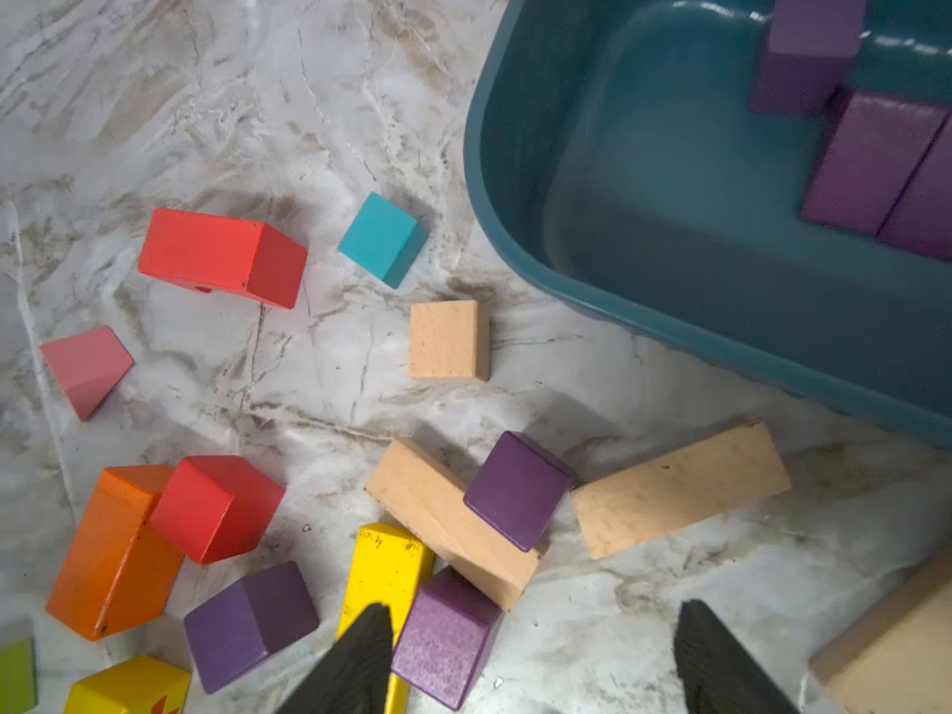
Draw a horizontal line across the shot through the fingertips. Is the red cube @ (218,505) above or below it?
Above.

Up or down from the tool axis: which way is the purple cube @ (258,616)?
Down.

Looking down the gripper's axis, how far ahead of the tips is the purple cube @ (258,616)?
5.1 cm.

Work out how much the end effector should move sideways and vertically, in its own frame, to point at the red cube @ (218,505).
12.8 cm to the left and 3.6 cm down.

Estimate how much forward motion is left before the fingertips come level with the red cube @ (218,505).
7.4 cm.

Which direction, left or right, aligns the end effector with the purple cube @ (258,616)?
Left.

